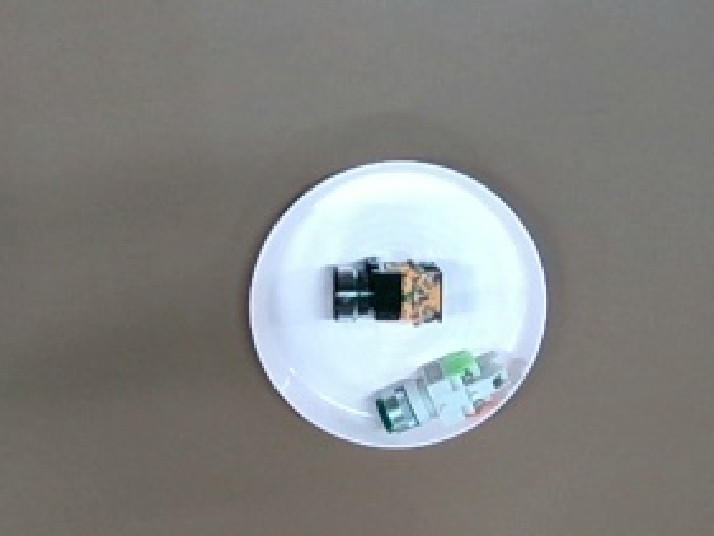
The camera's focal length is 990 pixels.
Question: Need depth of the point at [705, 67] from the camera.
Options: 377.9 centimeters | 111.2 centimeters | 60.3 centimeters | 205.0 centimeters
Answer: 60.3 centimeters

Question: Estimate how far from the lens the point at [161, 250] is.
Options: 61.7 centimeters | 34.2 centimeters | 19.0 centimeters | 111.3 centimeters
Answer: 61.7 centimeters

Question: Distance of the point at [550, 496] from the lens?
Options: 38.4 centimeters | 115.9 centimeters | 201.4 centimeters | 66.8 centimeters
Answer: 66.8 centimeters

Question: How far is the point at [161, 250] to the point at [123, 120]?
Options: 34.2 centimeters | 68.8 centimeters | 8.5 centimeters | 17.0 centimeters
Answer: 8.5 centimeters

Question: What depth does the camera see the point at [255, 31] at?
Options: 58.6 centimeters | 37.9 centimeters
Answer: 58.6 centimeters

